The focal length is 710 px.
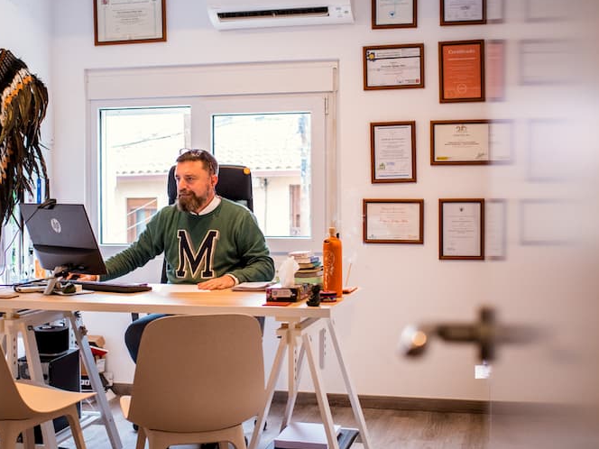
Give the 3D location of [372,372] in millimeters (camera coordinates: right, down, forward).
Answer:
(413, 851, 4139)

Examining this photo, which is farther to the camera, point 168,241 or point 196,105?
point 196,105

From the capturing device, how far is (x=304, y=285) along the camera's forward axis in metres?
2.56

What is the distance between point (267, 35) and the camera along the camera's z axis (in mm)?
4218

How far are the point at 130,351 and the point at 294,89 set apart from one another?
183cm

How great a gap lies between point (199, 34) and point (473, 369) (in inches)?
98.0

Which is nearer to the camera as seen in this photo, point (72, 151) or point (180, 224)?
point (180, 224)

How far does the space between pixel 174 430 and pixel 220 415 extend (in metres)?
0.15

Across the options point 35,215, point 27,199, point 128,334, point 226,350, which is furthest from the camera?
point 27,199

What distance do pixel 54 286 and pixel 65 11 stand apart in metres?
2.36

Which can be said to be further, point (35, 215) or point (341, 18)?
point (341, 18)

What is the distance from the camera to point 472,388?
4.04 m

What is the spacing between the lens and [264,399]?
2344mm

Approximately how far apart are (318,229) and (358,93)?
0.82 m

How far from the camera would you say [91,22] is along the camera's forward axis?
440 centimetres

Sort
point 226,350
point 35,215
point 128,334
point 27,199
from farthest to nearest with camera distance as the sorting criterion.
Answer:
point 27,199
point 128,334
point 35,215
point 226,350

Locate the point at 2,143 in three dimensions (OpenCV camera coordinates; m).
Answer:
(-1.52, -0.42, 3.56)

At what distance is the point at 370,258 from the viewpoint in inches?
164

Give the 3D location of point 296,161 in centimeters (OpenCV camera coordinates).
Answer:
(-2, -37, 429)

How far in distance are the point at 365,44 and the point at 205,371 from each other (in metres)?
2.60

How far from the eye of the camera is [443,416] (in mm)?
3990

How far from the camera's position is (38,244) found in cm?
288

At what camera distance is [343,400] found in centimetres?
414
